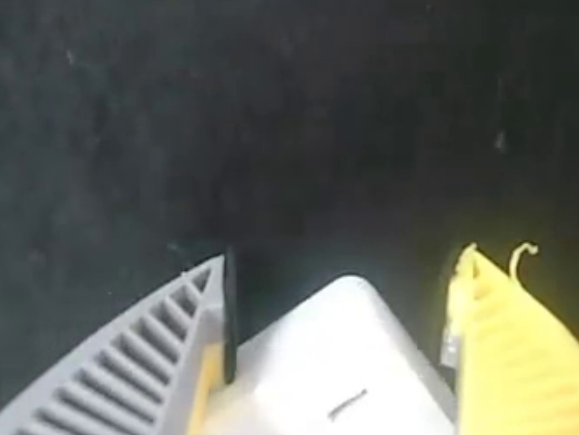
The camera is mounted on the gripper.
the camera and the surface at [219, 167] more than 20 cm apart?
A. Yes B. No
B.
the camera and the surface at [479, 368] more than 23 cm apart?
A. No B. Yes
A.
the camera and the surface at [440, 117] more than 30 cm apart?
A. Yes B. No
B.
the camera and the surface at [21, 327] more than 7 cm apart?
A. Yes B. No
A.
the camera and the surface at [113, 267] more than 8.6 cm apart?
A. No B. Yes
B.
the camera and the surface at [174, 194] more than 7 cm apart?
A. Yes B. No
A.
